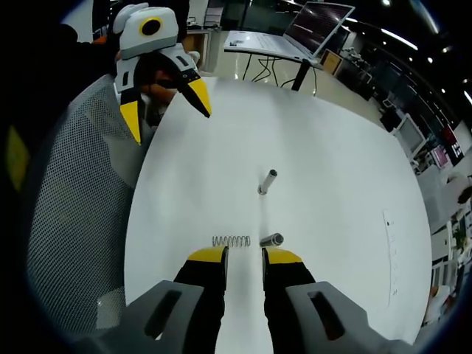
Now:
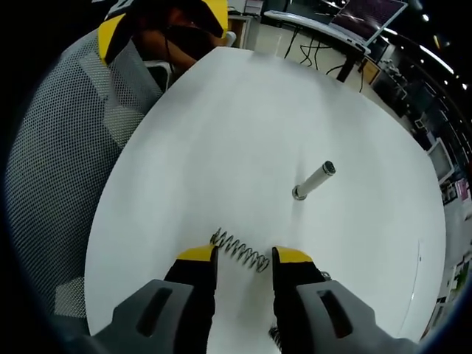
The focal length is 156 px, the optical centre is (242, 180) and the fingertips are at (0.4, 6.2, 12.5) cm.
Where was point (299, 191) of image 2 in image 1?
[261, 188]
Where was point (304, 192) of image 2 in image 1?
[264, 188]
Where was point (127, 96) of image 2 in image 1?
[127, 136]
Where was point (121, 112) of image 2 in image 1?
[126, 150]
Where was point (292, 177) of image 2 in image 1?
[256, 177]
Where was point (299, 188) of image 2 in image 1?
[261, 186]
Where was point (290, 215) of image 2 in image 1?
[258, 208]
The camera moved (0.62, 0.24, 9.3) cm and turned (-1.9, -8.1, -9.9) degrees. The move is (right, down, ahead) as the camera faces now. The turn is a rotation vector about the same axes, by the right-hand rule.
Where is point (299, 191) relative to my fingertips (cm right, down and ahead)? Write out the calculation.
Match in image 1: (261, 188)
Lens distortion: too large to triangulate
Depth by eye ~ 14.9 cm
Right of the camera ~ 5.7 cm
Down from the camera ~ 1.1 cm
From the fingertips = (right, down, depth) - fingertips = (5.7, 1.1, 14.9) - (0.4, 6.2, 12.5) = (5.3, -5.1, 2.4) cm
Between the fingers? no
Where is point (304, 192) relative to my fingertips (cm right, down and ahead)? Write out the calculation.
Match in image 1: (264, 188)
Lens distortion: too large to triangulate
Depth by eye ~ 14.2 cm
Right of the camera ~ 6.0 cm
Down from the camera ~ 1.1 cm
From the fingertips = (right, down, depth) - fingertips = (6.0, 1.1, 14.2) - (0.4, 6.2, 12.5) = (5.6, -5.1, 1.7) cm
Between the fingers? no
